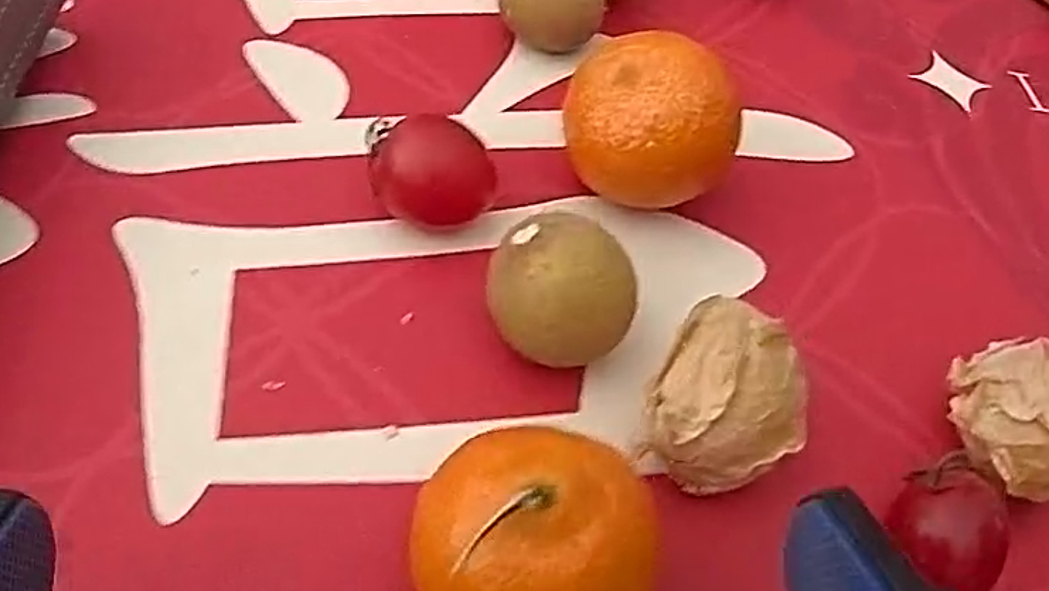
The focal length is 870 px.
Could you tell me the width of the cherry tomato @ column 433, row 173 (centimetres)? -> It measures about 2.4 cm.
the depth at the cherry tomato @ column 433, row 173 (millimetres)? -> It's about 163 mm away.
